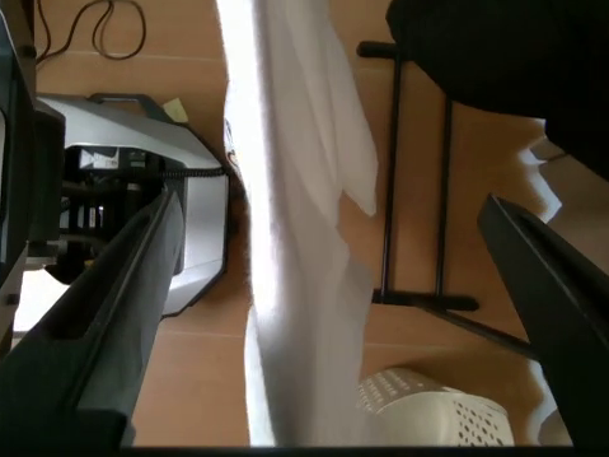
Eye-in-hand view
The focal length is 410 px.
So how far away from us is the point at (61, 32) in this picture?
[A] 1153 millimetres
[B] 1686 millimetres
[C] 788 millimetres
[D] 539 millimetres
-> A
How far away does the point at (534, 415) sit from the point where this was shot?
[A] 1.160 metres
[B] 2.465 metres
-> A
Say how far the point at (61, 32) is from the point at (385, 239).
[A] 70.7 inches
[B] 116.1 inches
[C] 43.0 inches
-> C
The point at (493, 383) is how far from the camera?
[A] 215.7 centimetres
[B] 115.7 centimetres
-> B
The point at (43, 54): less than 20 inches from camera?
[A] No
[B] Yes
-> A
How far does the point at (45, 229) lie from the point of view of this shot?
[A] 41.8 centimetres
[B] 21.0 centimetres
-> A
